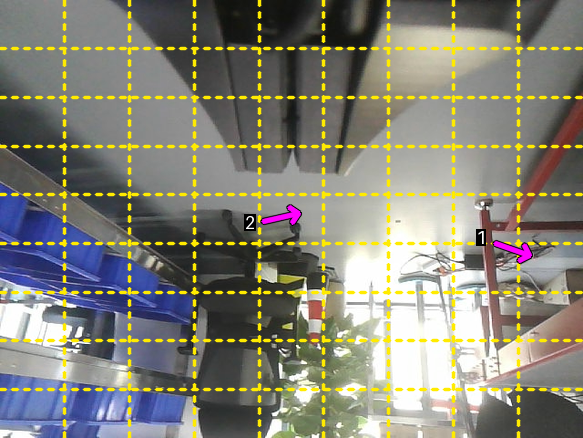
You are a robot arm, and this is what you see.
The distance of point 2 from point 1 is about 141 centimetres.
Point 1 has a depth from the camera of 265 centimetres.
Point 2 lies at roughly 229 centimetres from the camera.
